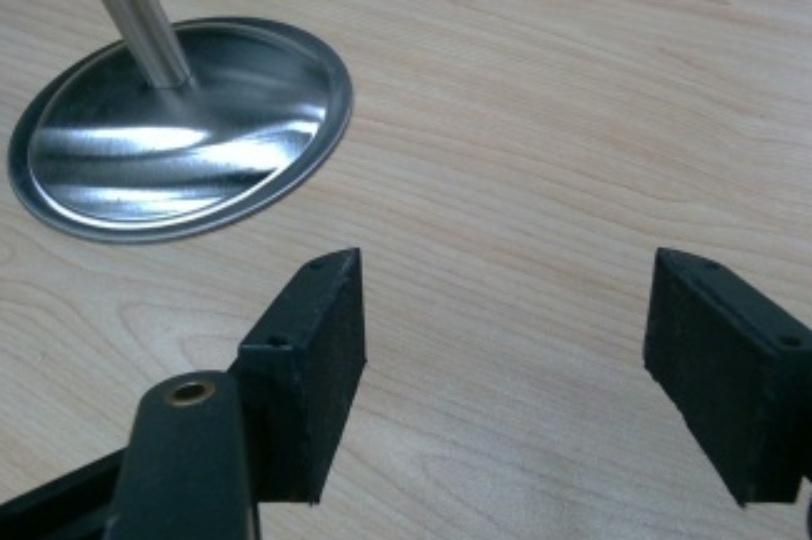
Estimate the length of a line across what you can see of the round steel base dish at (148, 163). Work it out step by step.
Physical span ≈ 14.3 cm
Opposite edges: (14, 183), (347, 77)
Span in the image = √((347 − 14)² + (183 − 77)²) = 349 px
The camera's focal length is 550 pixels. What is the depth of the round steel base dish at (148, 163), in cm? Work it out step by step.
Distance = focal length × physical span / span in the image = 550 × 14.3 / 349 = 22.5 cm
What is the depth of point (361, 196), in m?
0.214
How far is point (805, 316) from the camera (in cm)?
18.1
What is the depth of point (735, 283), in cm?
8.7
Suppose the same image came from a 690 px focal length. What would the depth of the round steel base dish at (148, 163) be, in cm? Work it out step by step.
Distance = focal length × physical span / span in the image = 690 × 14.3 / 349 = 28.3 cm
